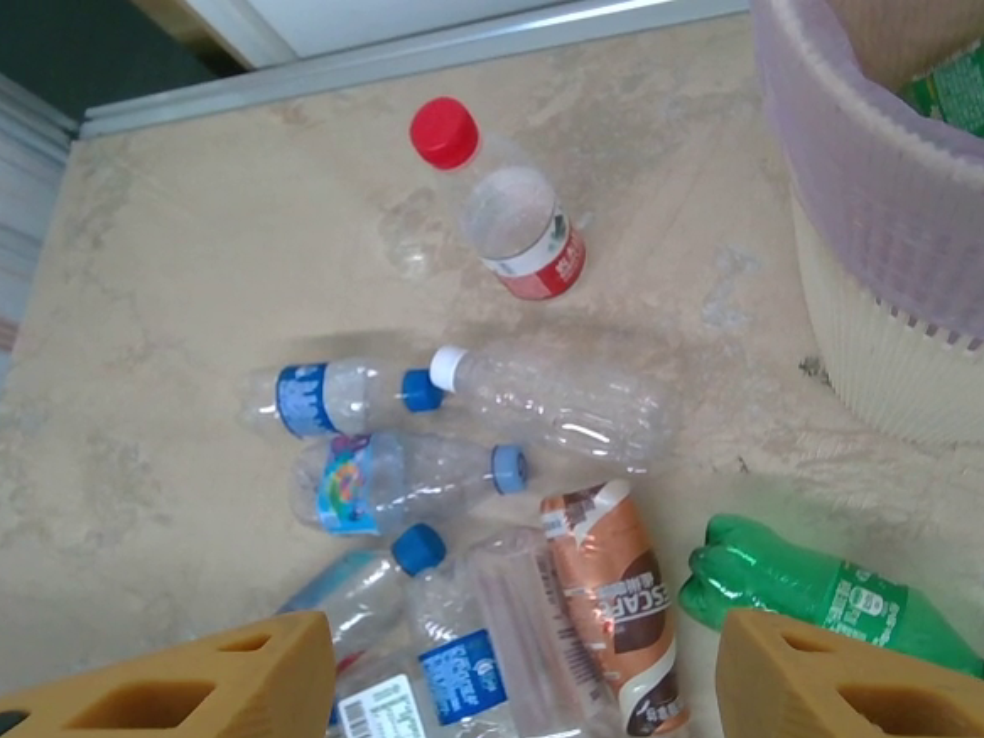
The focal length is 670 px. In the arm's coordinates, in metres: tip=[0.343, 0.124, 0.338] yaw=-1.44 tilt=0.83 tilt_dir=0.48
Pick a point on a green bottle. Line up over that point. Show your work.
Green bottle: pixel (745, 566)
Spot straight below the gripper: (726, 615)
Offset right in the image ≈ 0.015 m
Offset up in the image ≈ 0.024 m
Image right, in the arm's axes = (cos(yaw), sin(yaw)) = (cos(-1.44), sin(-1.44)) = (0.130, -0.991)
Image up, in the arm's axes = (-sin(yaw), cos(yaw)) = (0.991, 0.130)
Move = offset right × image right + offset up × image up = 0.015 × (0.130, -0.991) + 0.024 × (0.991, 0.130) = (0.026, -0.012) m
Goal = tip + move = (0.343, 0.124) + (0.026, -0.012) = (0.369, 0.112) m
Distance to move = √(0.026² + (-0.012)²) = 0.029 m
Lined up before moving (within 0.02 m)? 0.029 ≥ 0.02, so no
